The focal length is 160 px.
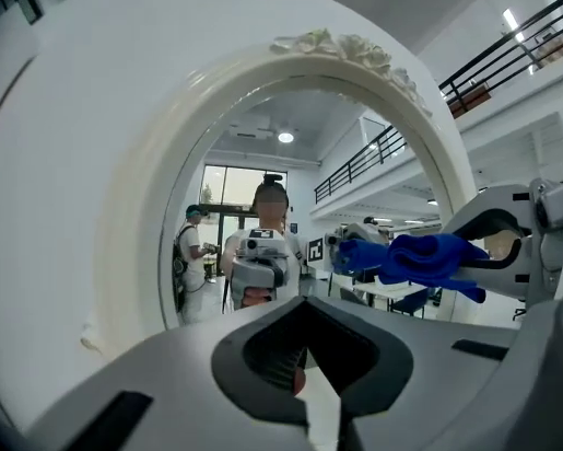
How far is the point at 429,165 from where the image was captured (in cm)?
23.3

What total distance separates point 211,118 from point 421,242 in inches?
9.01

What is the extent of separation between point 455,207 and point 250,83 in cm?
39.1

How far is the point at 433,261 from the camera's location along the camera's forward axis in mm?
100

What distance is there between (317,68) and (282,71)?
58mm

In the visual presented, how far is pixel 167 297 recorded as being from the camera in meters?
0.14

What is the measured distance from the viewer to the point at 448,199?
219 mm

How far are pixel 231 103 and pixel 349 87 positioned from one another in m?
0.20

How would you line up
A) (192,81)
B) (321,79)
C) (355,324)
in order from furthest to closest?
(321,79), (192,81), (355,324)

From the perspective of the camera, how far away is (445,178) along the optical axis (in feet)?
0.70

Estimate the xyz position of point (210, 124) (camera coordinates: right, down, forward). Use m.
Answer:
(-0.075, -0.101, 0.146)

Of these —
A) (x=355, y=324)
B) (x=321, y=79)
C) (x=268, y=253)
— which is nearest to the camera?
(x=355, y=324)

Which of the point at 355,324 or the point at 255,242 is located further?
the point at 255,242

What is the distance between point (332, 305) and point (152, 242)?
0.477ft

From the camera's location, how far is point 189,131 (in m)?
0.13

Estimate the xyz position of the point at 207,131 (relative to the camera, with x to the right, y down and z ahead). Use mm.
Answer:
(-78, -94, 149)

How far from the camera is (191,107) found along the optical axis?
12.0cm

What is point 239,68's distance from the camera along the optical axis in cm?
13.2

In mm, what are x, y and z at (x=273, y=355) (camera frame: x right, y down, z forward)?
(-6, 66, 73)

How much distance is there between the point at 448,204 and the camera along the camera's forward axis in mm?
220

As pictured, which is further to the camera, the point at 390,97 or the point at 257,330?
the point at 390,97

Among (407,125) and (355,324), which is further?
(407,125)

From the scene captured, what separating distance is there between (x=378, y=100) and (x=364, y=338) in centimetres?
34.2
